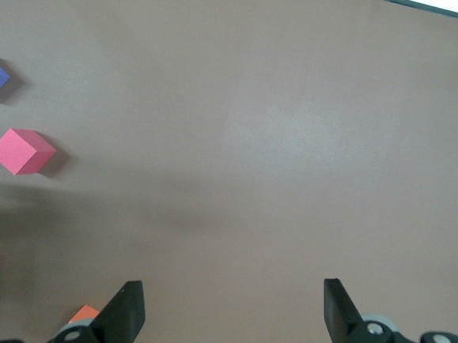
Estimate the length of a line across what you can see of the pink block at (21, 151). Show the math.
True size ≈ 8.4 cm
Endpoints: (7, 168), (38, 133)
Size in pixels = √((38 - 7)² + (168 - 133)²) = 47 px
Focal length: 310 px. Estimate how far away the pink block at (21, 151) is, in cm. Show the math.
Distance = focal length × true size / size in pixels = 310 × 8.4 / 47 = 55.4 cm
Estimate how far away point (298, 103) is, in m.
0.61
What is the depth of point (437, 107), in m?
0.62
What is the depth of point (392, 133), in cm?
62.2
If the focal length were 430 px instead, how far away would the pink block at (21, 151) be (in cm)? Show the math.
Distance = focal length × true size / size in pixels = 430 × 8.4 / 47 = 76.9 cm
